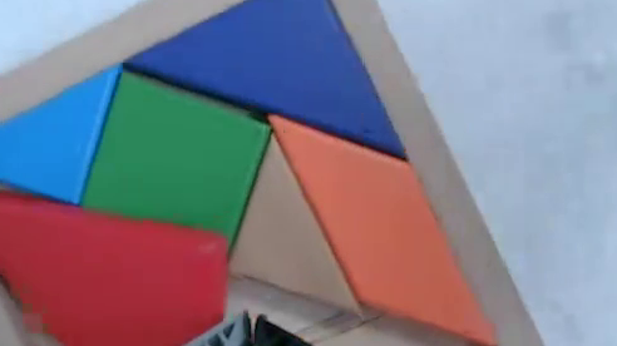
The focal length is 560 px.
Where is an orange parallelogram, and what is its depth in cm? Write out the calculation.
Pixel: (384, 227)
Endpoints: (335, 255), (429, 208)
Apparent size = √((429 - 335)² + (255 - 208)²) = 105 px
Actual size ≈ 2.4 cm
Distance = focal length × actual size / apparent size = 560 × 2.4 / 105 = 12.8 cm
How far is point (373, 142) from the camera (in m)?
0.129
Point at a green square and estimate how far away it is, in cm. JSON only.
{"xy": [173, 158], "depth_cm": 12.7}
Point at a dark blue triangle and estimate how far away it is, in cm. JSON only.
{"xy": [272, 52], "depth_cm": 12.7}
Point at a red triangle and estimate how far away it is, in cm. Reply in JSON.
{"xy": [114, 290], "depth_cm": 13.0}
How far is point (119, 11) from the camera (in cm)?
13.4
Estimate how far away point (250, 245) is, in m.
0.130
